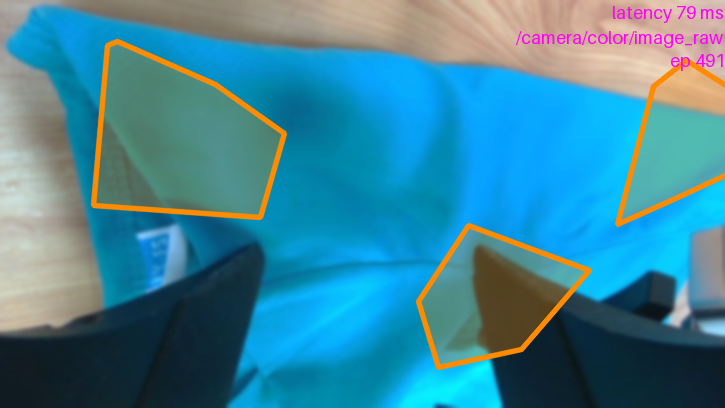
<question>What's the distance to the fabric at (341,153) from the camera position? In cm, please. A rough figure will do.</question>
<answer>Around 15cm.</answer>
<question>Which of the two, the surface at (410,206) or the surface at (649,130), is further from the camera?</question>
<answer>The surface at (649,130).</answer>
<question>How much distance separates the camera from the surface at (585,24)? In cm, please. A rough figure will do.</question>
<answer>Around 20cm.</answer>
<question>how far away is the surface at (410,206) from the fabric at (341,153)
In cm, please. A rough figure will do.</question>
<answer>Around 5cm.</answer>
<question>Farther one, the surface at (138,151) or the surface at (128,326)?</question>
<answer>The surface at (138,151).</answer>
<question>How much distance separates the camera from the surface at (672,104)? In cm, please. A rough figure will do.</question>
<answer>Around 28cm.</answer>
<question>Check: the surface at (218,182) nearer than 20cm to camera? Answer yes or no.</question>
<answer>Yes.</answer>
